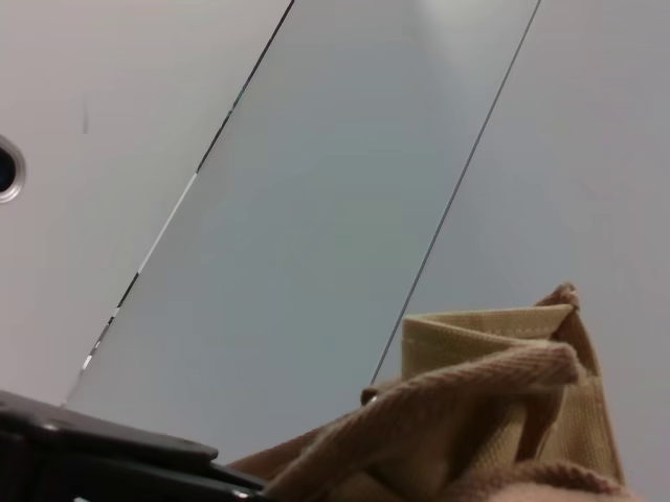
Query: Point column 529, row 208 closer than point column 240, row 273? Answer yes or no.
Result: Yes.
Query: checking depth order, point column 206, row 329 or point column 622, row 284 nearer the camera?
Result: Point column 622, row 284.
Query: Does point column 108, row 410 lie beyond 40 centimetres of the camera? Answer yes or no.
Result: Yes.
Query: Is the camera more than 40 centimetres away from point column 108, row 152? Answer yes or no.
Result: Yes.
